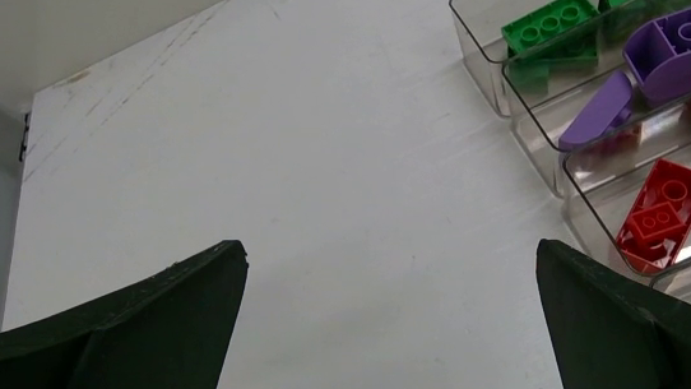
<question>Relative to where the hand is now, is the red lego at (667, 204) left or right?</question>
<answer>Right</answer>
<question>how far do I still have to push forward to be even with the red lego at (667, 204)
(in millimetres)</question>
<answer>85 mm</answer>
